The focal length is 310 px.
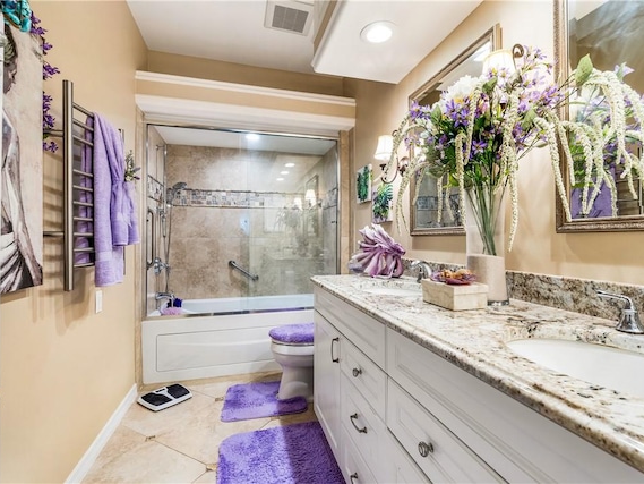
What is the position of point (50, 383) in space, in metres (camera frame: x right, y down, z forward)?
(-1.13, 0.59, 1.32)

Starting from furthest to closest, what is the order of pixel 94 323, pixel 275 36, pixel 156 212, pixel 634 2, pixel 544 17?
1. pixel 156 212
2. pixel 275 36
3. pixel 94 323
4. pixel 544 17
5. pixel 634 2

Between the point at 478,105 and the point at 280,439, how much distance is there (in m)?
1.91

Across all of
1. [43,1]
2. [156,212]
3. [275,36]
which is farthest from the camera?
[156,212]

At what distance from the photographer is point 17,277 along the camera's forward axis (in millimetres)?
1055

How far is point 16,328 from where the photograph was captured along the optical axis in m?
1.11

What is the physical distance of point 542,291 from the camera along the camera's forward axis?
3.40 feet

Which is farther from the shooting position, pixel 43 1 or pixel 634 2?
pixel 43 1

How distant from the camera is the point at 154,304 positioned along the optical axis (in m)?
2.81

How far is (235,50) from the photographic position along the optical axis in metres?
2.75

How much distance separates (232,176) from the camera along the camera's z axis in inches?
141

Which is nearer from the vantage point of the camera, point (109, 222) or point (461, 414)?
point (461, 414)

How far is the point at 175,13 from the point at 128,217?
164 centimetres

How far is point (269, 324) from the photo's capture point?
109 inches

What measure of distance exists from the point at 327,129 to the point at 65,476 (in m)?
2.86

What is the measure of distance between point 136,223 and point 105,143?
458mm

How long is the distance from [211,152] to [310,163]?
113 centimetres

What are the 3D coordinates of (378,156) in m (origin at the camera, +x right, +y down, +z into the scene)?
(0.38, -0.57, 2.03)

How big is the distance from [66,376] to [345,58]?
83.0 inches

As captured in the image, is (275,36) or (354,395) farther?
(275,36)

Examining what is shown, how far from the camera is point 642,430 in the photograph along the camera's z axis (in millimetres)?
342

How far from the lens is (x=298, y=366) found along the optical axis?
2214 mm

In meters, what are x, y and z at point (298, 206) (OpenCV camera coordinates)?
(-0.27, -0.40, 3.53)
